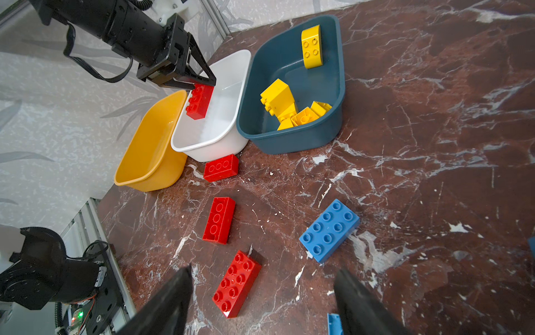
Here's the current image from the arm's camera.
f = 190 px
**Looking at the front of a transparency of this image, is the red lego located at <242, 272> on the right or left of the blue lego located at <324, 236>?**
Left

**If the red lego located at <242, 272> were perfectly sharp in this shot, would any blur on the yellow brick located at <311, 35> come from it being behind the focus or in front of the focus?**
Behind the focus

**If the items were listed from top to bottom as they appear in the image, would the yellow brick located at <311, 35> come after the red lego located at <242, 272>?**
No

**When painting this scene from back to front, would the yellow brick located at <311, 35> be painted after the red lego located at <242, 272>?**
No

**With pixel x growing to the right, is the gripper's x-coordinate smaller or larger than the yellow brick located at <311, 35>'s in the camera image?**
Smaller

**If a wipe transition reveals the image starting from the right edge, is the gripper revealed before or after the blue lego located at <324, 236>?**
After

